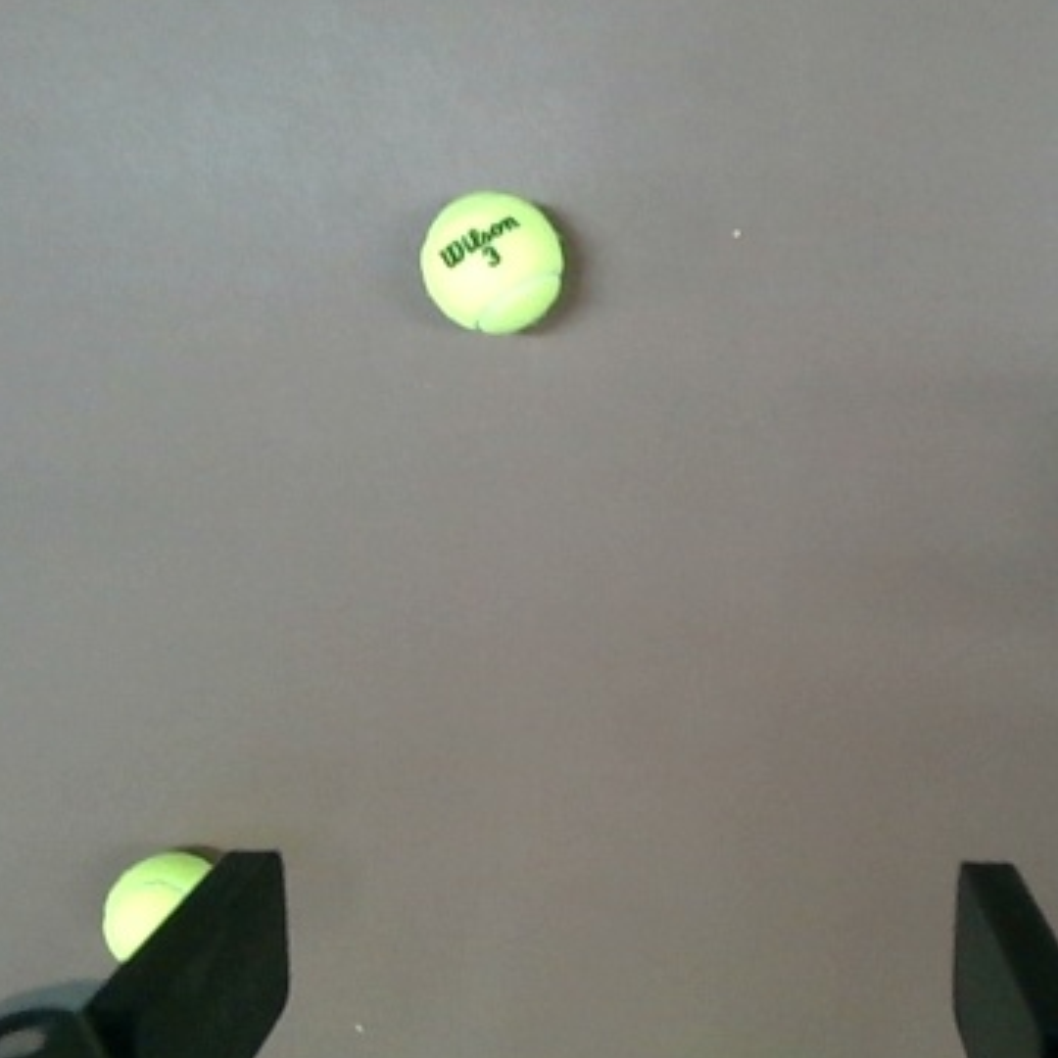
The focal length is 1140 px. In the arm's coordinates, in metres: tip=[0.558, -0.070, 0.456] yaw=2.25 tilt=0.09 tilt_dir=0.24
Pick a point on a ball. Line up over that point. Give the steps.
Ball: at (492, 260)
Going straight down, the gripper lands at: (709, 461)
Offset right in the picture ≈ -0.101 m
Offset up in the picture ≈ 0.107 m
Picture right, in the arm's axes = (cos(yaw), sin(yaw)) = (cos(2.25), sin(2.25)) = (-0.628, 0.778)
Picture up, in the arm's axes = (-sin(yaw), cos(yaw)) = (-0.778, -0.628)
Move = offset right × picture right + offset up × picture up = -0.101 × (-0.628, 0.778) + 0.107 × (-0.778, -0.628) = (-0.020, -0.146) m
Target = tip + move = (0.558, -0.070) + (-0.020, -0.146) = (0.538, -0.216) m
Length of the move = √((-0.020)² + (-0.146)²) = 0.147 m
Lined up already (within 0.02 m)? 0.147 ≥ 0.02, so no
